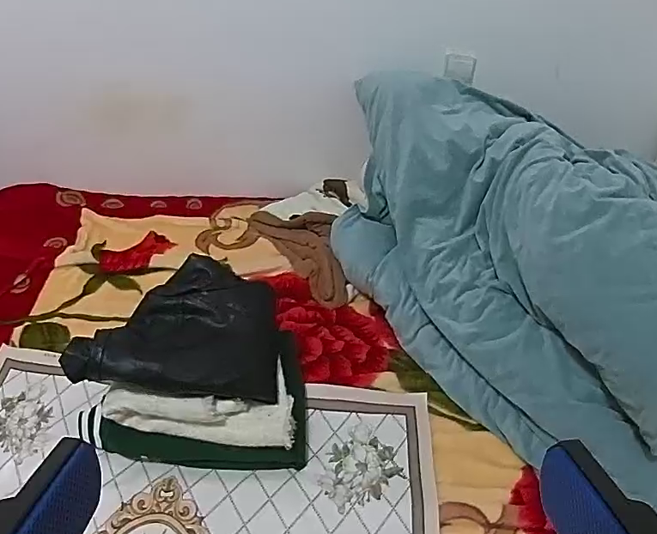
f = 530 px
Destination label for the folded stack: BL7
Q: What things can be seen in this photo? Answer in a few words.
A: Folded clothes, quilt, floral blanket, patterned mat, wall
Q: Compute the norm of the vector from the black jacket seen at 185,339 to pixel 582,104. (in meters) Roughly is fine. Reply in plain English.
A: About 1.18 m, straight-line.
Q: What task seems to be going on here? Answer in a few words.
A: Folding and stacking clothes
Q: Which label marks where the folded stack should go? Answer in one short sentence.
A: The folded stack should go to BL7.
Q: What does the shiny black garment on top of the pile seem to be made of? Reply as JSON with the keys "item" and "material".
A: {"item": "black garment", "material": "leather or imitation leather"}
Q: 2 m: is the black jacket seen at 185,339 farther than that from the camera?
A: No.
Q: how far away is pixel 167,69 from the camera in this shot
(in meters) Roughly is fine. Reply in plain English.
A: I'd say 1.17 m.
